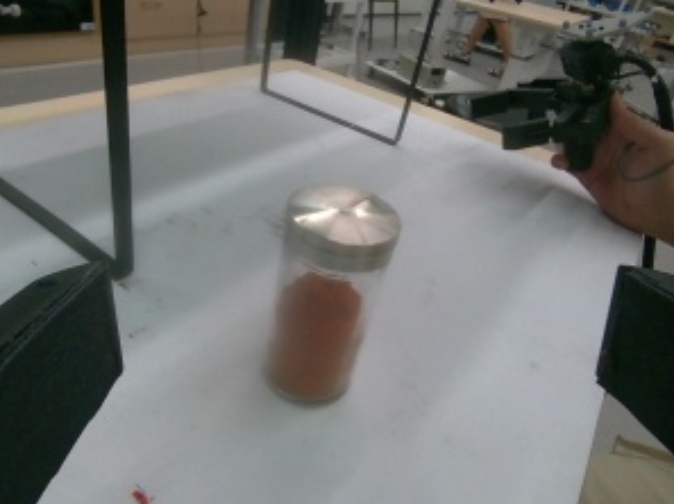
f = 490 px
Width across the metal lid at <341, 221>, please. A rough figure will do. Reply in plain English.
Answer:
The metal lid at <341, 221> is approximately 46 millimeters in width.
